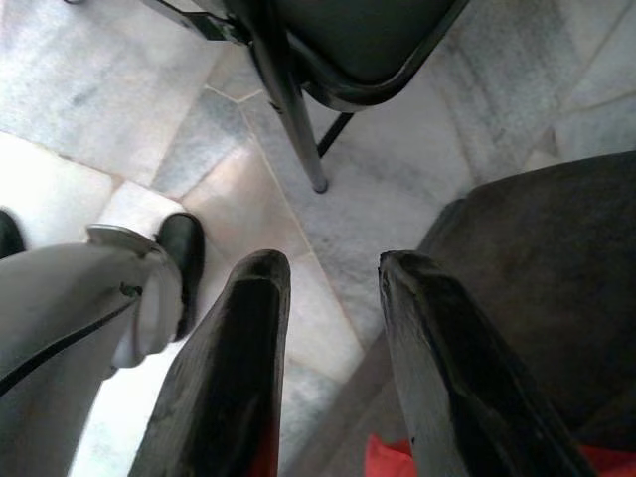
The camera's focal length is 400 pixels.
1. Can the camera see the chair leg right now?
Yes.
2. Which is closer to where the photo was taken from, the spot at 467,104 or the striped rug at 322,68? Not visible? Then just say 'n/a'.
n/a
3. Which object has the greater depth, the spot at 536,247 or the spot at 48,64?
The spot at 48,64.
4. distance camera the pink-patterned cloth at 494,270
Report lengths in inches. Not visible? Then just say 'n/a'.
n/a
